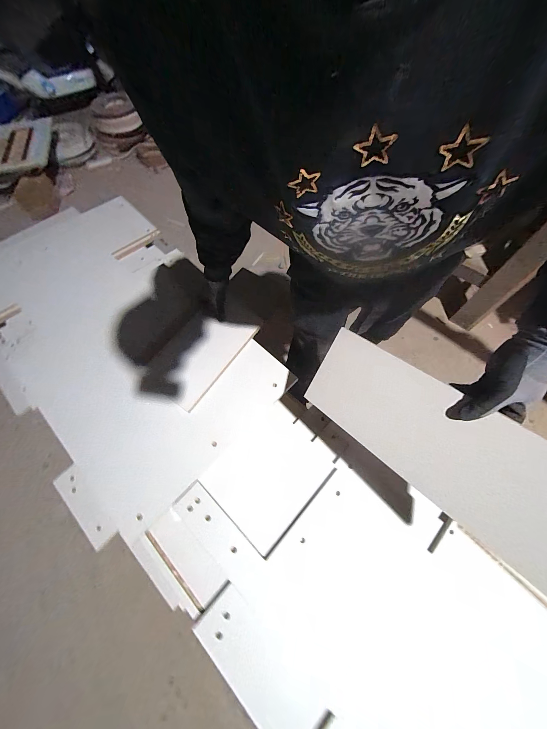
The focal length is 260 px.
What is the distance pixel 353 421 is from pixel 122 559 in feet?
3.63

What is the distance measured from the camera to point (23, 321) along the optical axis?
2.992ft

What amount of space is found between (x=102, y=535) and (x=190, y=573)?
29.2 cm

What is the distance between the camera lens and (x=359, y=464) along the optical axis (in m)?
0.68

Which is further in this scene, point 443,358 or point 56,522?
point 443,358

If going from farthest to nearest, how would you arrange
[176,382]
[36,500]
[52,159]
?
[52,159] → [36,500] → [176,382]

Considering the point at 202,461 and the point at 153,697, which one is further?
the point at 153,697

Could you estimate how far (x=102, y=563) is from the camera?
0.96 meters

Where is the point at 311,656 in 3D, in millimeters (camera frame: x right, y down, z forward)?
(75, 581, 510)

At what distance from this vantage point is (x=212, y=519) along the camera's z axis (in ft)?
1.90

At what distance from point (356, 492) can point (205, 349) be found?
0.55 metres

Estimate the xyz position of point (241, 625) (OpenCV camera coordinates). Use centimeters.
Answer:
(-6.7, 53.7, 52.9)

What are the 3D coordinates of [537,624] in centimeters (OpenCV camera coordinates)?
(54.0, 53.2, 52.6)

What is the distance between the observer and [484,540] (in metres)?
0.37

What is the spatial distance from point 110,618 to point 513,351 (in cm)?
137.7

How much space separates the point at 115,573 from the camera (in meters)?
0.96

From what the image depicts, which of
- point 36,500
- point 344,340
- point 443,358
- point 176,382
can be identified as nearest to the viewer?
point 344,340

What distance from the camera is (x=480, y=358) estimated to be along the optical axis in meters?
1.33

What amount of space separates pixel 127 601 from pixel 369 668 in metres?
0.89

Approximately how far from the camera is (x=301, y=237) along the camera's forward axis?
29.1cm

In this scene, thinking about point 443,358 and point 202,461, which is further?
point 443,358

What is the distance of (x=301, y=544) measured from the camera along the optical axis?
564mm

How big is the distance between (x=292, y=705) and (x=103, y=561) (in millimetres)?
844
